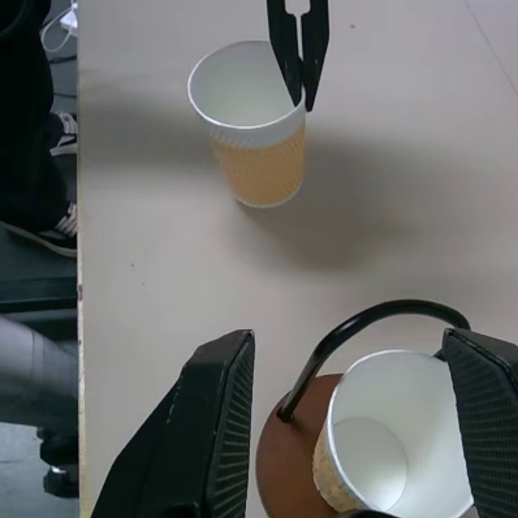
Q1. What size is the paper cup at column 238, row 93 along its longest edge in cm? Format: JSON
A1. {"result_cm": 10.8}

Q2. Looking at this photo, what's the depth of the paper cup at column 238, row 93 in cm? Format: JSON
A2. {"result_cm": 33.3}

Q3. To pick up the paper cup at column 238, row 93, how wide is it across in cm? Format: JSON
A3. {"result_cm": 6.0}

